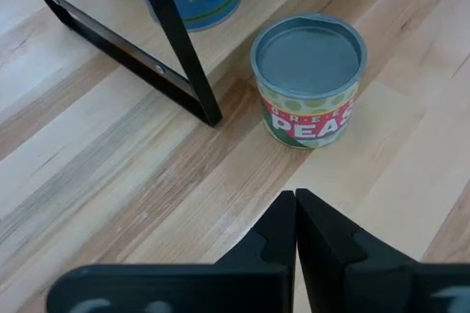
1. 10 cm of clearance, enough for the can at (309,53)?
yes
